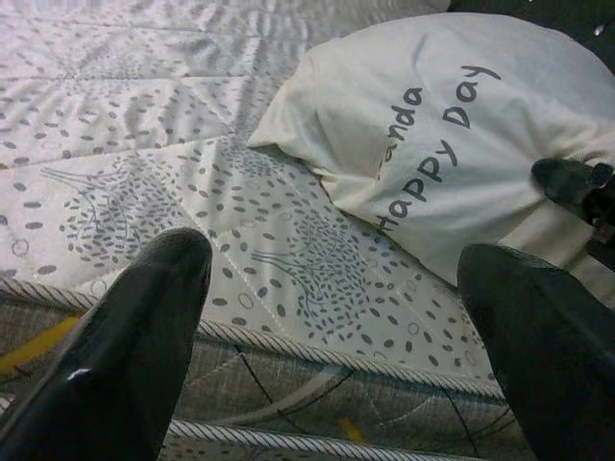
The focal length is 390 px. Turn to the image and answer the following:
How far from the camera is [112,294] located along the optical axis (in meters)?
0.068

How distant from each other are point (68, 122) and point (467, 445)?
1.279 ft

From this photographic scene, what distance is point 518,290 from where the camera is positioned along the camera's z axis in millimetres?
76

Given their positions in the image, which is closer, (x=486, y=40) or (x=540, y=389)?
(x=540, y=389)

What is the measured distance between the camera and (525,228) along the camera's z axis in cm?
28.7

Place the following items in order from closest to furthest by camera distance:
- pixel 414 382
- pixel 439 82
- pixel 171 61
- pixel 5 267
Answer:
1. pixel 5 267
2. pixel 414 382
3. pixel 439 82
4. pixel 171 61

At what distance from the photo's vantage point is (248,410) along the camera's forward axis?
0.244 metres

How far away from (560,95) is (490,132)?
0.258 ft

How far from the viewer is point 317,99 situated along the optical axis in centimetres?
35.4

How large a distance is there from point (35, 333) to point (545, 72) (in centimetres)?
42.0

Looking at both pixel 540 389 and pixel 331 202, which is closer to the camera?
pixel 540 389

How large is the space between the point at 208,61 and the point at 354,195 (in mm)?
261

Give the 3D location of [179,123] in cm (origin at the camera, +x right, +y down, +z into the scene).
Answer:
(-12.1, -9.9, 35.4)

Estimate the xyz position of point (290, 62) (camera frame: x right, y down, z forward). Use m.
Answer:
(-0.030, -0.240, 0.553)

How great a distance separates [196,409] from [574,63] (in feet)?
1.483

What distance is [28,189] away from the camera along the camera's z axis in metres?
0.248

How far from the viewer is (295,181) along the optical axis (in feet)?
1.178

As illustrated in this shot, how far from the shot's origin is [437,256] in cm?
32.2

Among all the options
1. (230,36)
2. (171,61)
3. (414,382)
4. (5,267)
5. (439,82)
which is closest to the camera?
(5,267)

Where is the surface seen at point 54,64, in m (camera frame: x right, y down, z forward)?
(-0.230, -0.149, 0.347)

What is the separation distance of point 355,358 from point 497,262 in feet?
0.589

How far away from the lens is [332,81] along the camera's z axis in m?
0.349

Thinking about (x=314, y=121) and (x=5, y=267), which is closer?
(x=5, y=267)
